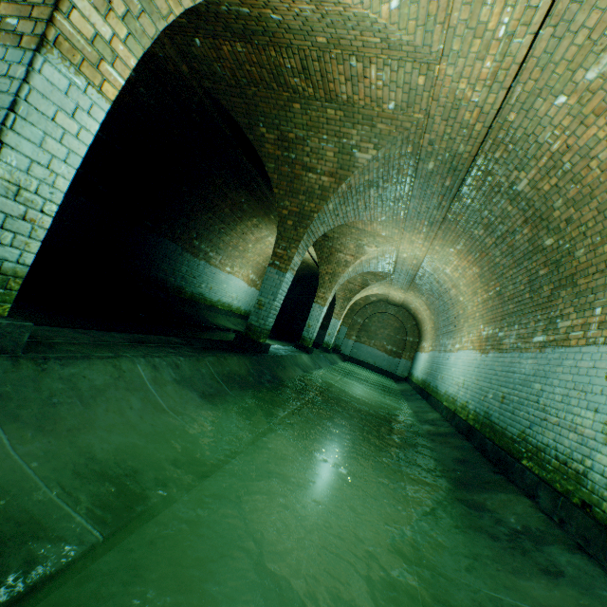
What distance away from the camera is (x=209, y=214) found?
10727 millimetres

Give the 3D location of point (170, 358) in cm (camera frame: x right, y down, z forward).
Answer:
(-153, 63, 349)

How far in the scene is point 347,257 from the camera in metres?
10.8

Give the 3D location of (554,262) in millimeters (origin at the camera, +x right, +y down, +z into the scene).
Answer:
(3794, -624, 4590)

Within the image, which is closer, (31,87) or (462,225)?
(31,87)

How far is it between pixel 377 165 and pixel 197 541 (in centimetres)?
584

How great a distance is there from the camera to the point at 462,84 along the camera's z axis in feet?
11.9

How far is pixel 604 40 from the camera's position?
8.80 ft

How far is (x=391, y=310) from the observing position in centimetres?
2023

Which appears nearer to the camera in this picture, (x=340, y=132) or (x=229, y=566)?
(x=229, y=566)

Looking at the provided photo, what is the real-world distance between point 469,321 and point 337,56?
7.45m

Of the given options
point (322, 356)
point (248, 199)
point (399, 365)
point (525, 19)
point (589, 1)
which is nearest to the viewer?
point (589, 1)

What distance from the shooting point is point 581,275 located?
4.00 metres

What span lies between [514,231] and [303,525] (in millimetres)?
5708

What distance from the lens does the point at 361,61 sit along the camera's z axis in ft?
13.0

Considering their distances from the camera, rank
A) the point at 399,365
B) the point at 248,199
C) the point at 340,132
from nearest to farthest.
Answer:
the point at 340,132 < the point at 248,199 < the point at 399,365

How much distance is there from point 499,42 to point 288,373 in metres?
6.20

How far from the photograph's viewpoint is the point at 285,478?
111 inches

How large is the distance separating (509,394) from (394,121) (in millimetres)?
4811

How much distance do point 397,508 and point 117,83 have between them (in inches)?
173

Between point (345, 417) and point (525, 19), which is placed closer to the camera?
point (525, 19)

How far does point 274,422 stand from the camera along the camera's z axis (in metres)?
3.80

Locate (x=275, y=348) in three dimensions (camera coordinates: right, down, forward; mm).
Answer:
(-794, 1278, 8609)
